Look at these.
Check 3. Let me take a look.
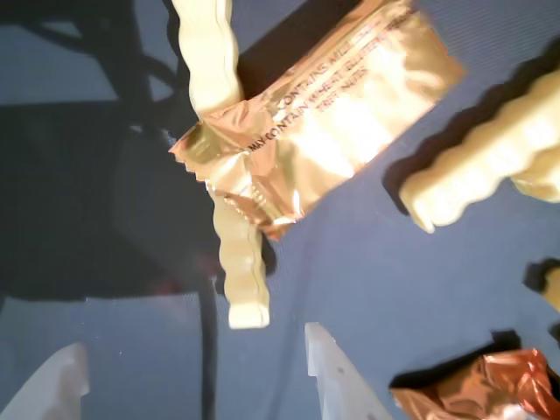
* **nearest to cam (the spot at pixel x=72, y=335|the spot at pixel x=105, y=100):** spot at pixel x=105, y=100
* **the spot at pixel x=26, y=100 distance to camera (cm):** 10.8
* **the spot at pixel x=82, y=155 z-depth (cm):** 11.5
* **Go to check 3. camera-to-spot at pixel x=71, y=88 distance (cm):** 10.8
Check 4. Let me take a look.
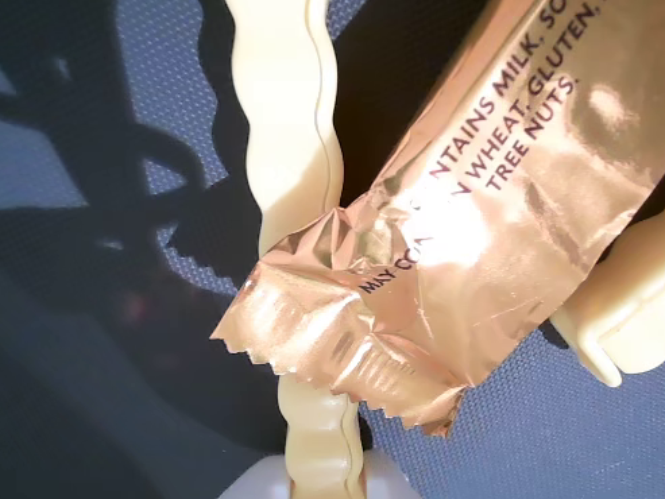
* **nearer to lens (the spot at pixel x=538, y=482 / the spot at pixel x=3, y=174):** spot at pixel x=3, y=174
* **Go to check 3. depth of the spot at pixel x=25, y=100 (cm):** 10.8
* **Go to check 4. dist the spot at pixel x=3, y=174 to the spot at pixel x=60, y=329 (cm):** 3.5
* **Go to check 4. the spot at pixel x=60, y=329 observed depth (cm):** 10.0
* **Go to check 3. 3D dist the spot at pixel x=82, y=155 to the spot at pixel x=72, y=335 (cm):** 8.0
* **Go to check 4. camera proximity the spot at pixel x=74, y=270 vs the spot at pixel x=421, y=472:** spot at pixel x=74, y=270
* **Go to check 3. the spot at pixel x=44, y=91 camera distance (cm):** 10.8
